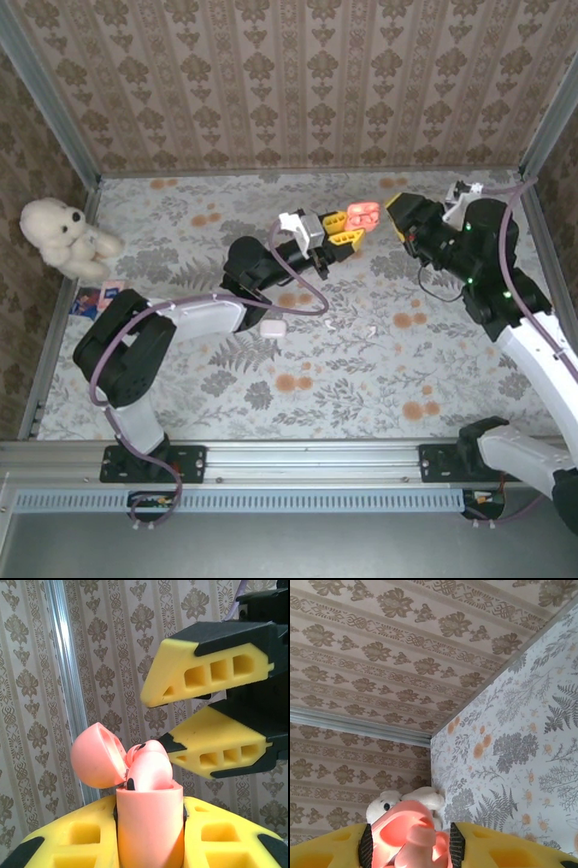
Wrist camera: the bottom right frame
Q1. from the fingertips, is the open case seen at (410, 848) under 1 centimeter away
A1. no

